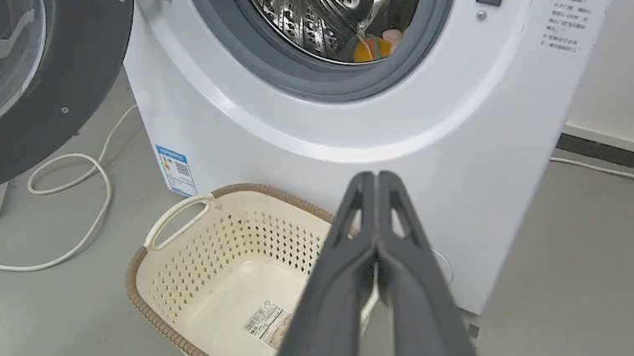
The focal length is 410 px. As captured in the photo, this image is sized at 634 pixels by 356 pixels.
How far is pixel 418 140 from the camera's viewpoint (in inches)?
18.42

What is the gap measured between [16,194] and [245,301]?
569 millimetres

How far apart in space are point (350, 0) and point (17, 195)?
0.79 metres

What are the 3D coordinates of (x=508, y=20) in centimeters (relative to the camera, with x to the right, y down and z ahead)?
(17.2, -14.3, 34.8)

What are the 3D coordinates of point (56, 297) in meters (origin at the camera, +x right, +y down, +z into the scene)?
(-0.414, 0.190, 0.702)

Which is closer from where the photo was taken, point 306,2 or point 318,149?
point 318,149

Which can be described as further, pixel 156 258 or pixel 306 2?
pixel 306 2

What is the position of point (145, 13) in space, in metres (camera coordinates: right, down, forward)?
(-0.228, -0.220, 0.564)

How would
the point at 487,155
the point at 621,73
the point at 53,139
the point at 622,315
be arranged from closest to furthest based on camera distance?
1. the point at 487,155
2. the point at 53,139
3. the point at 622,315
4. the point at 621,73

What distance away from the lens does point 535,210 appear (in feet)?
2.58

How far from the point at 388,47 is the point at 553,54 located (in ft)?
1.19

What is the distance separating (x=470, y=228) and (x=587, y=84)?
558mm

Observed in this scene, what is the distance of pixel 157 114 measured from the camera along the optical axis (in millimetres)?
687

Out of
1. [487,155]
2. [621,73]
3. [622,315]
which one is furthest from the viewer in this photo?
[621,73]

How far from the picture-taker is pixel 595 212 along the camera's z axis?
0.77 metres

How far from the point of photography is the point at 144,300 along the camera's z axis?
1.668 ft

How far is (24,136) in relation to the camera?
513mm

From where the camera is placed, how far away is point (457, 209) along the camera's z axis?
490mm

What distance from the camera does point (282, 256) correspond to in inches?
27.51

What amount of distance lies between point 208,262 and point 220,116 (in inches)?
9.10

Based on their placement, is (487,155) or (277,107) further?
(277,107)

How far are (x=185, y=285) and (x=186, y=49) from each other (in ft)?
1.13

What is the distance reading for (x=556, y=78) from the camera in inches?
13.33
